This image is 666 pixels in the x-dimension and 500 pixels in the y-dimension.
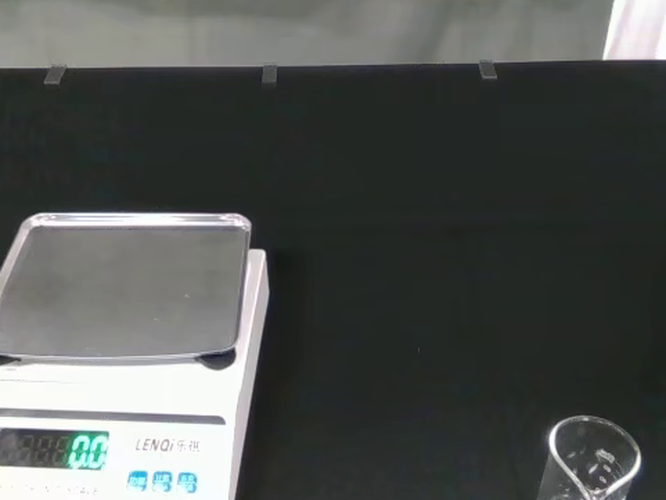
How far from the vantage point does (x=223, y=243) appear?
0.685 metres

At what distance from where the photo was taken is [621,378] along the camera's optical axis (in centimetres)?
66.1

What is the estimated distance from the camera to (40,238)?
689mm

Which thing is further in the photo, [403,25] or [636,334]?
[403,25]

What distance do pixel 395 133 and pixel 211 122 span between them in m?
0.205

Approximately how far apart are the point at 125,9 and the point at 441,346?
0.742m

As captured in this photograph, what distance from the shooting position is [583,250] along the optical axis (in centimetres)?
78.0

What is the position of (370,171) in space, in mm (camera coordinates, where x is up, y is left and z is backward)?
(82, -39, -874)

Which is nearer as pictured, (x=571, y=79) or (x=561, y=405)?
(x=561, y=405)

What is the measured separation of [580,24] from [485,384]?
2.425 feet

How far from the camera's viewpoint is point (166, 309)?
626mm

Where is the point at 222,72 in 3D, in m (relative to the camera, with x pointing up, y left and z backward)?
(0.215, 0.134, -1.029)

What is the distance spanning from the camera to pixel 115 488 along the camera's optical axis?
1.805 feet

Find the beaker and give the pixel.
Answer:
[590, 482]

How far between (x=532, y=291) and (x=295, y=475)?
0.276 m

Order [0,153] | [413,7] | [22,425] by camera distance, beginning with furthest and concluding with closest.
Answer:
1. [413,7]
2. [0,153]
3. [22,425]

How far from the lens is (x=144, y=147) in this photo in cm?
90.3

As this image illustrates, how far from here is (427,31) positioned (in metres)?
1.206
